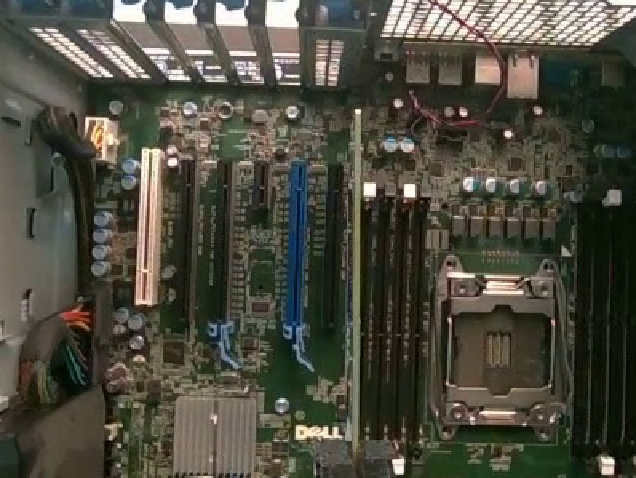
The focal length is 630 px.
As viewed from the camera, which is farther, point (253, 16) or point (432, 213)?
point (432, 213)

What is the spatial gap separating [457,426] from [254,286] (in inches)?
5.47

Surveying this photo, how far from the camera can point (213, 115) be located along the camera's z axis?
0.358 m

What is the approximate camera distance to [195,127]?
35.8 cm

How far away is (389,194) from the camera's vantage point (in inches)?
13.29

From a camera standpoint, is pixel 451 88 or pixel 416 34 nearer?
pixel 416 34

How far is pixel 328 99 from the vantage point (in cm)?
35.8

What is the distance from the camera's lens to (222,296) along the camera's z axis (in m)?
0.348

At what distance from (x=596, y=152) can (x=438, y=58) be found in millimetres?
108

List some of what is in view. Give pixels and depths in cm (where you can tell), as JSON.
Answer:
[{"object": "ram", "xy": [355, 291]}, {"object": "CPU socket", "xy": [499, 346], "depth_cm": 35.6}]

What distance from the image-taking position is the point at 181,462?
348mm

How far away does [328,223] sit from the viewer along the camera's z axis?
35.2 centimetres

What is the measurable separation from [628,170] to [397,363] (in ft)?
0.571

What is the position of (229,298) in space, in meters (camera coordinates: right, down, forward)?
(-0.049, 0.033, 0.354)

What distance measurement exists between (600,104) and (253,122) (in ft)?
0.659

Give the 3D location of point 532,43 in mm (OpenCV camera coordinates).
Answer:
(112, -102, 323)

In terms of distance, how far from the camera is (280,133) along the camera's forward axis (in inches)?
14.10
